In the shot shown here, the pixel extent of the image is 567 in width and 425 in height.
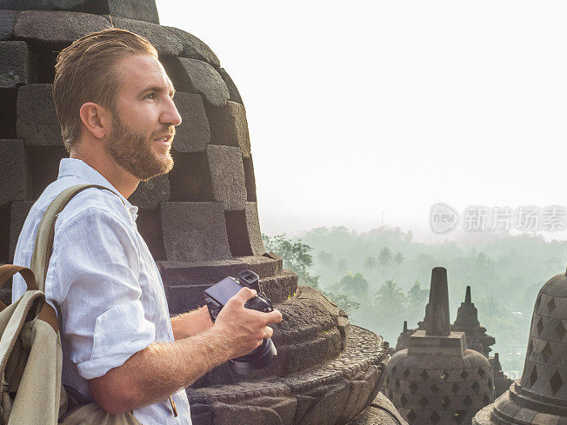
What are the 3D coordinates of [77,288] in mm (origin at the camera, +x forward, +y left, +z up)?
(1387, 431, -159)

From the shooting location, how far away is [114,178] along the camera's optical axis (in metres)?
1.70

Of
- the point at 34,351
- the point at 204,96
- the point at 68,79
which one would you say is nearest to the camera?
the point at 34,351

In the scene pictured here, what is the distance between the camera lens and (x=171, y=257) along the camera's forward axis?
149 inches

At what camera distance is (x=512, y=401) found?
7364mm

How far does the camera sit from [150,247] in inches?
151

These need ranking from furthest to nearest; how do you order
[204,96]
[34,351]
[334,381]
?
[204,96]
[334,381]
[34,351]

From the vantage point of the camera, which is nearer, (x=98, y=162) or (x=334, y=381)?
(x=98, y=162)

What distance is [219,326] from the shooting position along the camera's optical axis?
5.19 ft

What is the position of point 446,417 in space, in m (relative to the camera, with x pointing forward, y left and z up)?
(10.26, -2.52, -3.17)

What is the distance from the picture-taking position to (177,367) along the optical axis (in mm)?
1451

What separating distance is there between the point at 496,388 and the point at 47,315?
13.6 m

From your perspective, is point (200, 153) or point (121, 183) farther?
point (200, 153)

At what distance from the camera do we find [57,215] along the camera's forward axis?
1.45m

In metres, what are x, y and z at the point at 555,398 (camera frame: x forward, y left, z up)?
(7.01, -2.86, -1.96)

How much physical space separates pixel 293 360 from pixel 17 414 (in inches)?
93.8

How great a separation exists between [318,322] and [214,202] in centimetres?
96

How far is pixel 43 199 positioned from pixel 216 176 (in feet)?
8.22

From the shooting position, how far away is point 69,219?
143 centimetres

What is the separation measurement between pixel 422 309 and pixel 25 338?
7185 cm

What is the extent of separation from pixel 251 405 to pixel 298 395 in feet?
0.98

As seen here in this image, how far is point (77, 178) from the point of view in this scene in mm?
1610

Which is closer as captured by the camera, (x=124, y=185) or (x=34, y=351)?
(x=34, y=351)
